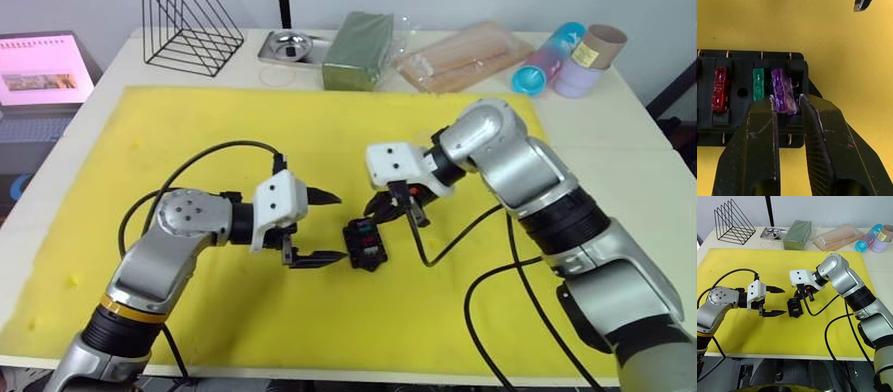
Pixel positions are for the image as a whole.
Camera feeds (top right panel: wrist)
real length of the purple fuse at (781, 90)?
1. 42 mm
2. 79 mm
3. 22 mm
3.
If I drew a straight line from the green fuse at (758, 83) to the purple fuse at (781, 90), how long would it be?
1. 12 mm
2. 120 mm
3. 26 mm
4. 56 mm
1.
